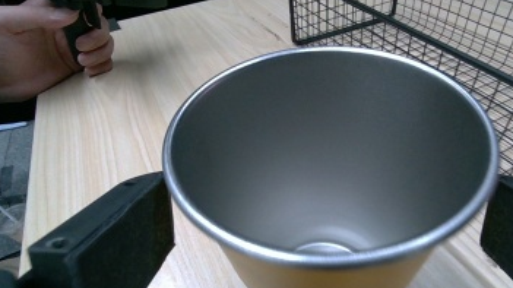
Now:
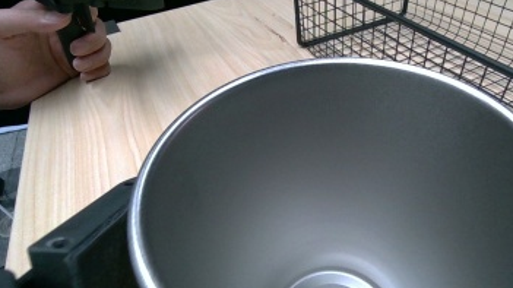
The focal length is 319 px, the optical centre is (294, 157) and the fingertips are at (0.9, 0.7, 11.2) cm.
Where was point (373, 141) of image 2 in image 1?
[356, 117]
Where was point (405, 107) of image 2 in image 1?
[382, 87]
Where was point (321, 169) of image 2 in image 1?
[312, 143]
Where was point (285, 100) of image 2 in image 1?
[281, 80]
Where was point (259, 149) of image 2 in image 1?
[259, 123]
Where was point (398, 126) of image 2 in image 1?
[377, 104]
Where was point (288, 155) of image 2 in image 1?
[284, 129]
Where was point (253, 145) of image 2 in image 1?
[254, 119]
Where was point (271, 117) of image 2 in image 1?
[269, 95]
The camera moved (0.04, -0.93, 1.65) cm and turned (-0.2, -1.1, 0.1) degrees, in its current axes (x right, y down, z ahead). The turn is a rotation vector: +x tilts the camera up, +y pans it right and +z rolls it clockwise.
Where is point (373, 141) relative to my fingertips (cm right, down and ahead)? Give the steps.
Match in image 1: (356, 117)
Lens distortion: small
Corrected for the turn = (356, 117) rotated by (0.2, 1.1, -0.1) degrees = (362, 116)
Shift in y = 116 - 141 = -25 px
Pixels from centre = 116 - 157 = -41 px
Depth = (focal length × move down - pixels from centre × move ahead) / shift = (319 × (-0.93) - (-41) × 1.65) / (-25) = (-296.67 - (-67.65)) / (-25) = -229.02 / (-25) = 9.2 cm
Right of the camera = (x - centre x) × depth / focal length = (373 - 294) × 9.2 / 319 = 2.3 cm
Down from the camera = (y - centre y) × depth / focal length = (141 - 157) × 9.2 / 319 = -0.5 cm
From the fingertips = (right, down, depth) - fingertips = (2.3, -0.5, 9.2) - (0.9, 0.7, 11.2) = (1.4, -1.2, -2.0) cm
Would closing now pinch that exact spot? maybe
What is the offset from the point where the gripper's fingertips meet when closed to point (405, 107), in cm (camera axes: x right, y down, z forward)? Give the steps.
Match in image 1: (382, 87)
Lens distortion: small
Corrected for the turn = (382, 87) rotated by (0.2, 1.1, -0.1) degrees = (389, 85)
Shift in y = 85 - 107 = -22 px
Pixels from centre = 85 - 157 = -72 px
Depth = (focal length × move down - pixels from centre × move ahead) / shift = (319 × (-0.93) - (-72) × 1.65) / (-22) = (-296.67 - (-118.8)) / (-22) = -177.87 / (-22) = 8.1 cm
Right of the camera = (x - centre x) × depth / focal length = (405 - 294) × 8.1 / 319 = 2.8 cm
Down from the camera = (y - centre y) × depth / focal length = (107 - 157) × 8.1 / 319 = -1.3 cm
From the fingertips = (right, down, depth) - fingertips = (2.8, -1.3, 8.1) - (0.9, 0.7, 11.2) = (1.9, -2.0, -3.1) cm
Would closing now pinch that exact spot? no
